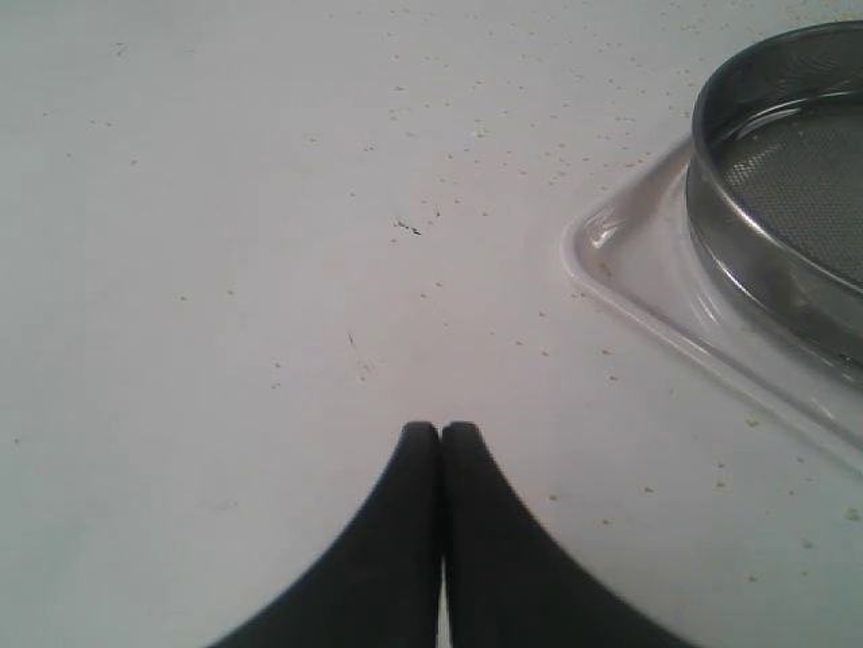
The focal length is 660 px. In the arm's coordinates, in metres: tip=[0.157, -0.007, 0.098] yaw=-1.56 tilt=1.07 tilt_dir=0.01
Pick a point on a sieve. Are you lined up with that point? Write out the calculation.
Sieve: at (769, 203)
Going straight down, the gripper lands at: (428, 632)
Offset right in the image ≈ 0.157 m
Offset up in the image ≈ 0.181 m
Image right, in the arm's axes = (cos(yaw), sin(yaw)) = (cos(-1.56), sin(-1.56)) = (0.011, -1.000)
Image up, in the arm's axes = (-sin(yaw), cos(yaw)) = (1.000, 0.011)
Move = offset right * image right + offset up * image up = 0.157 * (0.011, -1.000) + 0.181 * (1.000, 0.011) = (0.183, -0.155) m
New position = tip + move = (0.157, -0.007) + (0.183, -0.155) = (0.340, -0.162) m
Length of the move = sqrt(0.183^2 + (-0.155)^2) = 0.240 m
Lined up (within 0.02 m)? 0.240 >= 0.02, so no
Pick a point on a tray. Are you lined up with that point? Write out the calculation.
Tray: at (634, 270)
Going straight down, the gripper lands at: (428, 632)
Offset right in the image ≈ 0.091 m
Offset up in the image ≈ 0.146 m
Image right, in the arm's axes = (cos(yaw), sin(yaw)) = (cos(-1.56), sin(-1.56)) = (0.011, -1.000)
Image up, in the arm's axes = (-sin(yaw), cos(yaw)) = (1.000, 0.011)
Move = offset right * image right + offset up * image up = 0.091 * (0.011, -1.000) + 0.146 * (1.000, 0.011) = (0.147, -0.089) m
New position = tip + move = (0.157, -0.007) + (0.147, -0.089) = (0.304, -0.096) m
Length of the move = sqrt(0.147^2 + (-0.089)^2) = 0.172 m
Lined up (within 0.02 m)? 0.172 >= 0.02, so no
